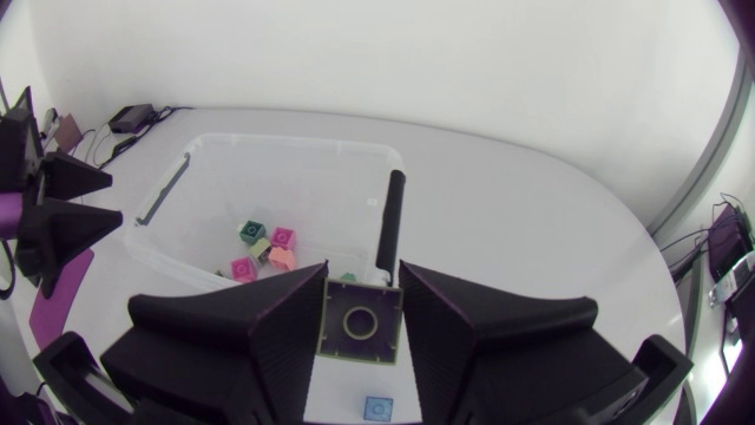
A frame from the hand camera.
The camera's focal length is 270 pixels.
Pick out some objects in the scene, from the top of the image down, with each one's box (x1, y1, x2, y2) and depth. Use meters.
- clear plastic bin: [125, 135, 403, 290], 0.343 m
- teal green toy block: [239, 221, 265, 244], 0.396 m
- pink toy block: [270, 227, 296, 250], 0.395 m
- teal green toy block: [248, 237, 271, 263], 0.364 m
- pink toy block: [268, 247, 296, 272], 0.356 m
- pink toy block: [231, 257, 256, 283], 0.352 m
- blue toy block: [363, 397, 393, 423], 0.239 m

